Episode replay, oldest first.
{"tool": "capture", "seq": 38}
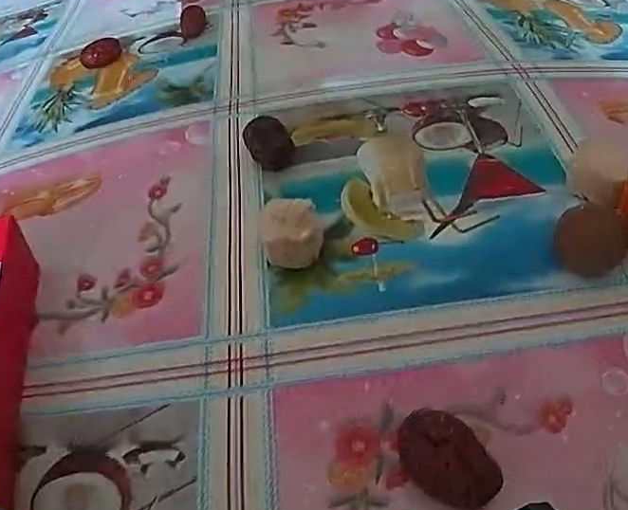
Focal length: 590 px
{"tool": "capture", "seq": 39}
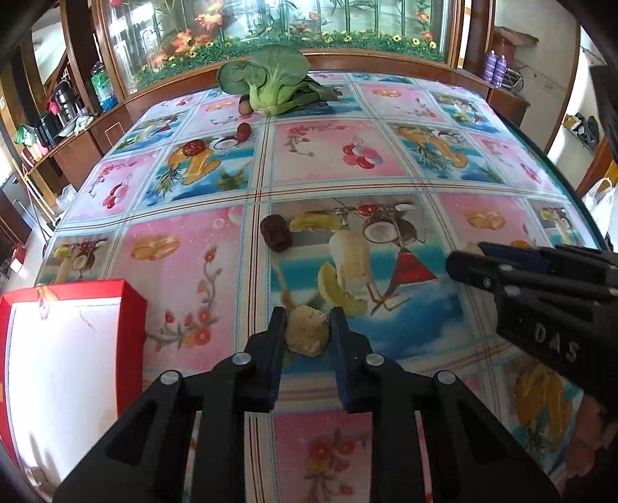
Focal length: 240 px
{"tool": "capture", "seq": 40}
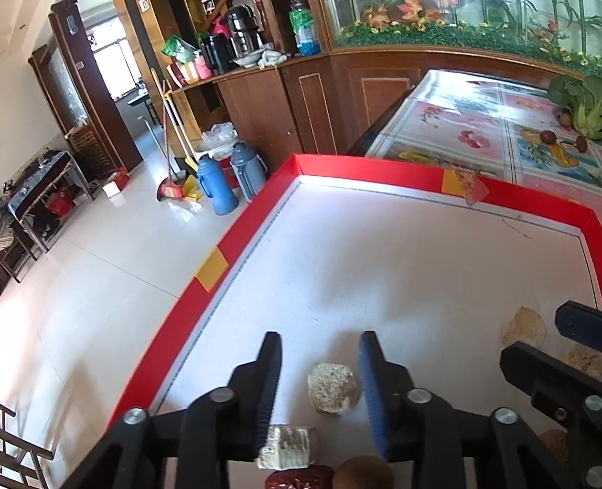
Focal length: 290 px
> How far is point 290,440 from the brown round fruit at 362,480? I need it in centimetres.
around 3.2 centimeters
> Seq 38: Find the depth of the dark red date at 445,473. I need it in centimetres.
around 13.4 centimeters
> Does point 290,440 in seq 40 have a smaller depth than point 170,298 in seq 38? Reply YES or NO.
YES
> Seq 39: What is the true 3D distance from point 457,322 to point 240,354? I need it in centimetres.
around 12.7 centimeters
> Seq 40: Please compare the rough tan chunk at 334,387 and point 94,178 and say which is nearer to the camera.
the rough tan chunk at 334,387
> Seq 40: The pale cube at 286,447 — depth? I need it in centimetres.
around 9.3 centimeters
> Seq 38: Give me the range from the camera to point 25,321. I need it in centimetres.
around 19.0 centimeters
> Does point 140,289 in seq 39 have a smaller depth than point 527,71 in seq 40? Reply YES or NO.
YES
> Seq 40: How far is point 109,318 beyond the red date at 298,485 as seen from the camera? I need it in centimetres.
around 123.0 centimeters
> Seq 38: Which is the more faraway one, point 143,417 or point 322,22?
point 322,22
